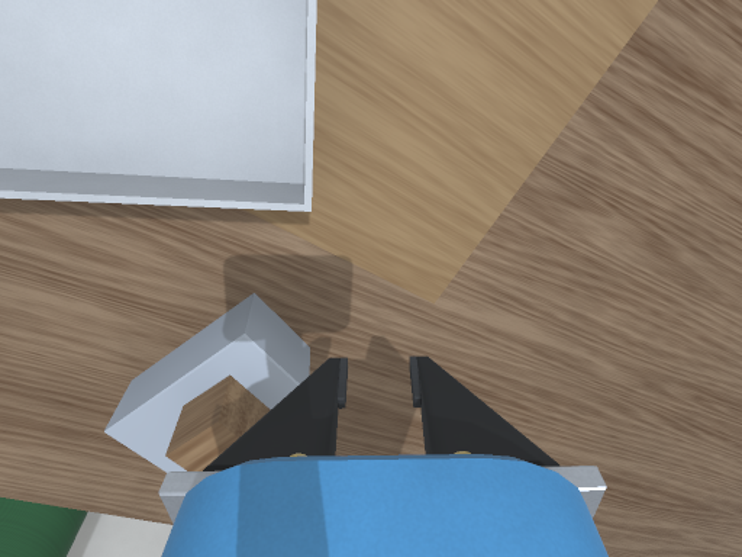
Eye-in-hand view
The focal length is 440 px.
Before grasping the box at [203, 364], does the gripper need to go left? Yes
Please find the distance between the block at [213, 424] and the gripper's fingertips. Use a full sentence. From the fingertips, the distance to the block at [213, 424] comes to 6.7 cm.
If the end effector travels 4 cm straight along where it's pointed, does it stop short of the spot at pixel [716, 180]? Yes
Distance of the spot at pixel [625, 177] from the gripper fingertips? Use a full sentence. The gap between the jaw tips and the spot at pixel [625, 177] is about 14.6 cm.
